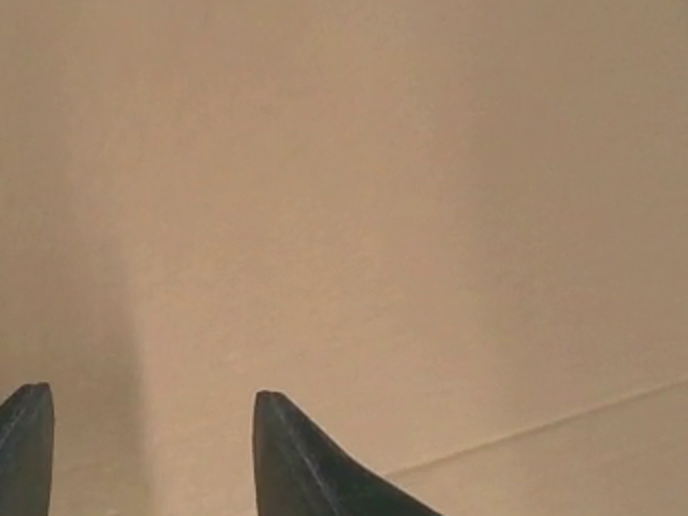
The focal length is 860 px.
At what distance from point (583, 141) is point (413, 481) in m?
0.116

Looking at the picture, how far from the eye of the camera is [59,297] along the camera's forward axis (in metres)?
0.217

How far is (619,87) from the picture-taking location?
28.8 centimetres

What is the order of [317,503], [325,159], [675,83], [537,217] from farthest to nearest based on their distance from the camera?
[675,83] > [537,217] > [325,159] > [317,503]

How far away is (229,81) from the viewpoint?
0.242 metres

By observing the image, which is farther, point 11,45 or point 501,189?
point 501,189

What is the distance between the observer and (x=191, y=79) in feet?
0.782

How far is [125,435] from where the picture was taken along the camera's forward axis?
0.219 metres

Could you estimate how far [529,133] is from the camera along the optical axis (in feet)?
0.900

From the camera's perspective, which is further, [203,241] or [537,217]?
[537,217]

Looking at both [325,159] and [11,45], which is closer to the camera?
[11,45]

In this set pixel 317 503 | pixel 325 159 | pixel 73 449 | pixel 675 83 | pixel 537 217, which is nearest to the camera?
pixel 317 503

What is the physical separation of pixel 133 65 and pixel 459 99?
0.097 metres

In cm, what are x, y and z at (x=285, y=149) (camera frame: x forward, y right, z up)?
(24.6, -1.8, 3.1)

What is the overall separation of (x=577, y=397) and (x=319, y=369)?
0.079m

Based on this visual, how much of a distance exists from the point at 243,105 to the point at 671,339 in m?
0.147

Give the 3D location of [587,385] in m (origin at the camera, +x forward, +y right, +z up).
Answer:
(0.269, 0.069, -0.038)

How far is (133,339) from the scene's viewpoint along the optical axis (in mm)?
223

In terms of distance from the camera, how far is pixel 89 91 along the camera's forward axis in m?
0.227

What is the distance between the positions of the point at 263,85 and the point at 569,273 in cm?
10.6

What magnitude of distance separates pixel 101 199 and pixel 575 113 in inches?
5.78

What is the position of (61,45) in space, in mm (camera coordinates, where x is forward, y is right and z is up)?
(226, -77, 58)

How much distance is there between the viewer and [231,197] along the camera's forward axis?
0.781 ft
